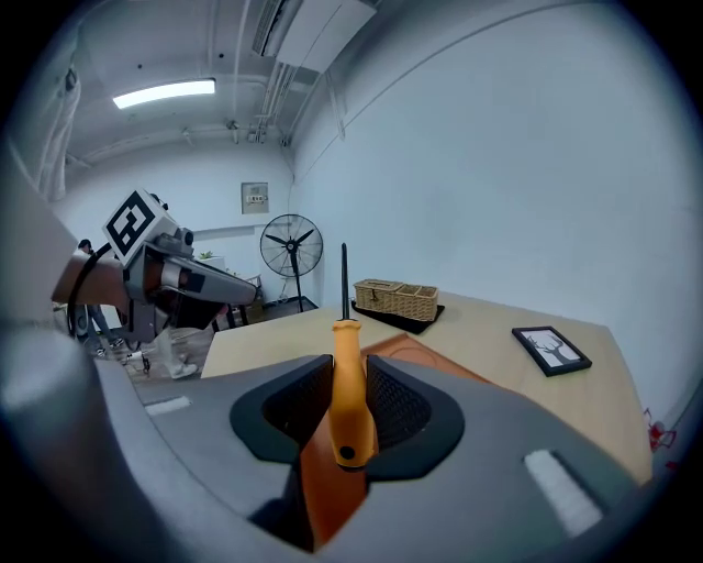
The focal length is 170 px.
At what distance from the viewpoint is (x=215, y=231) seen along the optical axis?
2.26 m

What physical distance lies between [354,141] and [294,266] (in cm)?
156.0

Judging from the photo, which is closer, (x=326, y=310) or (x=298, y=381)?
(x=298, y=381)

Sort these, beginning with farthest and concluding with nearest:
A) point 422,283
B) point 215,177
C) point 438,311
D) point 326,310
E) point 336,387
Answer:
point 215,177, point 422,283, point 326,310, point 438,311, point 336,387

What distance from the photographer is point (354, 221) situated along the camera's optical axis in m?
1.39

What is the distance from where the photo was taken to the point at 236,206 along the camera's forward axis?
93.10 inches

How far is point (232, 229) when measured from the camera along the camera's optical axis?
94.77 inches

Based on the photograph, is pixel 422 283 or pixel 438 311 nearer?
pixel 438 311

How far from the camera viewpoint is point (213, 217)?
218.6cm

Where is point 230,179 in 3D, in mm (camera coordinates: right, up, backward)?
(-2082, 1648, -2194)

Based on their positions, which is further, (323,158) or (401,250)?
(323,158)

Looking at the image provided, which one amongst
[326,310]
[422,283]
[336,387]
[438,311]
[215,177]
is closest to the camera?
[336,387]

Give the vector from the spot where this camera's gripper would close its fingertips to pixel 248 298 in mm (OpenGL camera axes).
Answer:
(-112, 28, -64)

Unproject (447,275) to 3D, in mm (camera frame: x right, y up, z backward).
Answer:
(477, 7, -770)

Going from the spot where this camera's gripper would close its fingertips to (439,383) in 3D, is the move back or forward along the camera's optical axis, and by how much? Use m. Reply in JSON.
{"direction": "back", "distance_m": 0.040}

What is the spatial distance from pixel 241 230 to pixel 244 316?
148.1 centimetres

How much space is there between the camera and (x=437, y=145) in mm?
651

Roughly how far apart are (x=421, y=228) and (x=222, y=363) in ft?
3.33

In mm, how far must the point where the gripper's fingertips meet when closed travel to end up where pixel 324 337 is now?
407

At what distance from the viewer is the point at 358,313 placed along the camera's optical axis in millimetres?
629

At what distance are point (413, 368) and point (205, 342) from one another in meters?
2.74

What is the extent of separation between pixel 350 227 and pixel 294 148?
7.775 feet

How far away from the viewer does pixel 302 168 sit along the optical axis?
7.409 feet

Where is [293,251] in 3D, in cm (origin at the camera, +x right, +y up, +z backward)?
(-74.7, 32.5, -201.7)

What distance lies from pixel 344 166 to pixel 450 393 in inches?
66.66

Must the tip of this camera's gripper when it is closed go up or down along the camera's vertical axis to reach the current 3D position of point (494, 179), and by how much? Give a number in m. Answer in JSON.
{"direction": "up", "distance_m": 0.447}

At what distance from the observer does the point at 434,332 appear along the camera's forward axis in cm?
44.6
